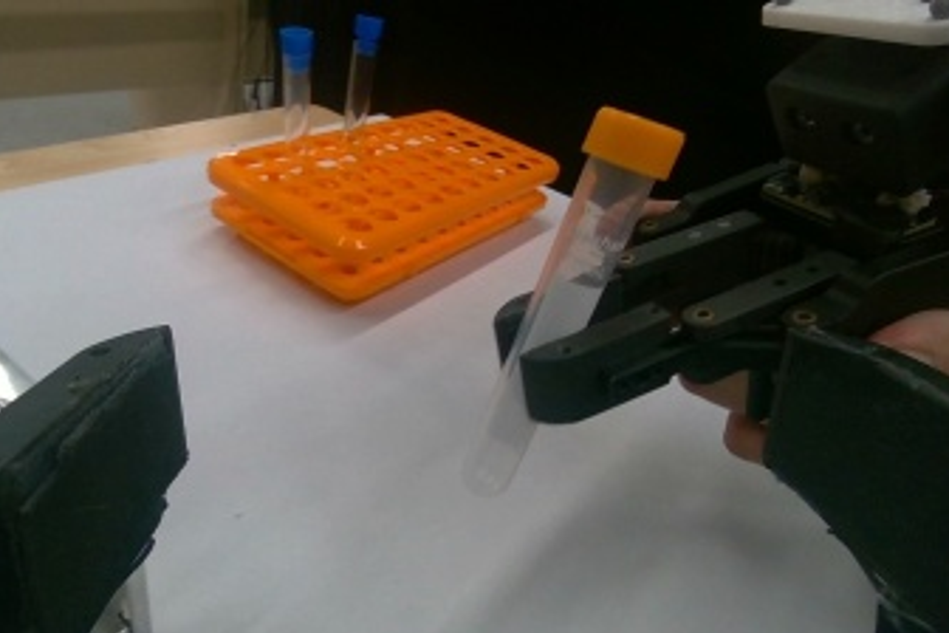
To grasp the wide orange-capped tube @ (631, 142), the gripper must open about 11mm.
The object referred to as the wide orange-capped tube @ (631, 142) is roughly 19mm long.
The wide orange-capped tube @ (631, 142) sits 133mm from the camera.
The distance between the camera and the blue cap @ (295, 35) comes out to 320mm.
